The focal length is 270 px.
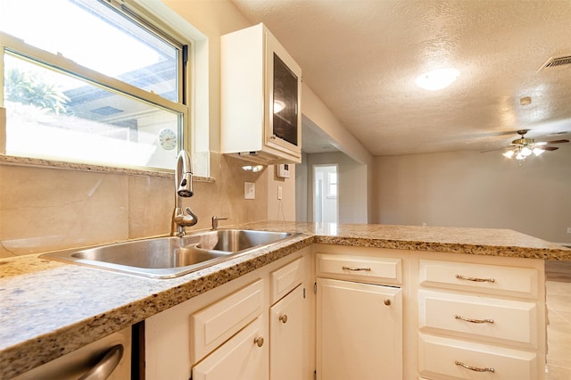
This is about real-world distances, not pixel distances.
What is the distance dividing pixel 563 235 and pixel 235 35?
7461mm

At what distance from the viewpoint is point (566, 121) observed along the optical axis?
404 centimetres

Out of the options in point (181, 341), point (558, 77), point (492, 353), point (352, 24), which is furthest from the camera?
point (558, 77)

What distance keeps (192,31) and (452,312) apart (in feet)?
5.96

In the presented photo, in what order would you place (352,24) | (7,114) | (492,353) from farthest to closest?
(352,24), (492,353), (7,114)

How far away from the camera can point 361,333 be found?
1.27 meters

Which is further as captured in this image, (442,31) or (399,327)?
(442,31)

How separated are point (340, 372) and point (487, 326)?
2.26 ft

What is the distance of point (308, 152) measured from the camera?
21.0 feet

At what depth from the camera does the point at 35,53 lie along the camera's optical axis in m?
0.90

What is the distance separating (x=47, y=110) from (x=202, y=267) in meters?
0.85

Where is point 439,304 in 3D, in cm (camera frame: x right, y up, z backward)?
(65, -49, -114)

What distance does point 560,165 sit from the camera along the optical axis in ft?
18.3

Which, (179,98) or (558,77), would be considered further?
(558,77)

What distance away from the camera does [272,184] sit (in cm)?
221

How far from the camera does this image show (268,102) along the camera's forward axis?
1.45 metres

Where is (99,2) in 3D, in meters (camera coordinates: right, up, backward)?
(-0.79, 0.80, -1.14)

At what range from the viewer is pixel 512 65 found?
236cm

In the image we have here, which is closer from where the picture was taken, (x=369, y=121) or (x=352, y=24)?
(x=352, y=24)

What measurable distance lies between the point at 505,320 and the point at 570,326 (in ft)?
7.41

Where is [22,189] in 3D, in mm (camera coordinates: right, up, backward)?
(-762, 1, -782)

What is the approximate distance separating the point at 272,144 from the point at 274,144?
0.02 meters

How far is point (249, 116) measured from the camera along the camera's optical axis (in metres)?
1.46
